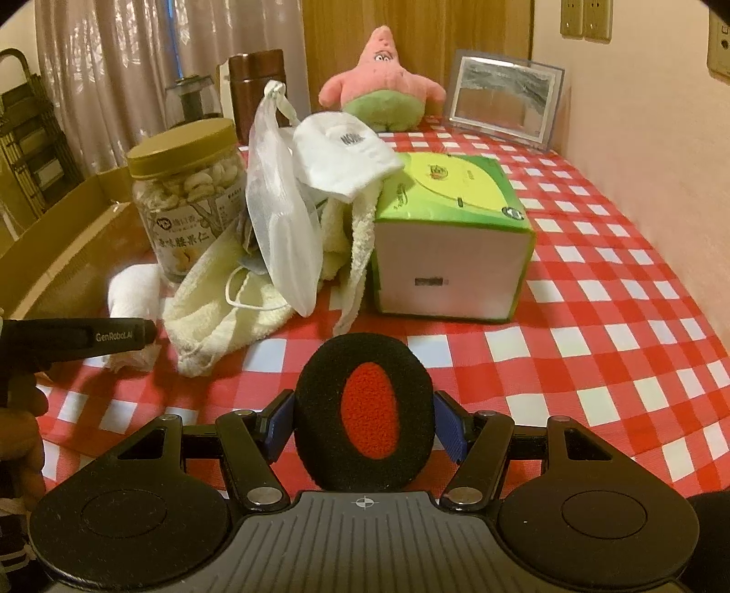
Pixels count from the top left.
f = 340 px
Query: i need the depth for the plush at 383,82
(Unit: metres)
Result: About 0.502 m
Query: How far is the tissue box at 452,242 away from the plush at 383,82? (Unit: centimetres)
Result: About 48.3 cm
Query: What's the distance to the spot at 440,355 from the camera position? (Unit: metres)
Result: About 0.218 m
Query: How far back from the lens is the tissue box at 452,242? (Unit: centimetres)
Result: About 19.1 cm
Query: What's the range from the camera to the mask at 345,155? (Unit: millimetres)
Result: About 193 mm
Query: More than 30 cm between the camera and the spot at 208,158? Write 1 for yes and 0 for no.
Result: 0
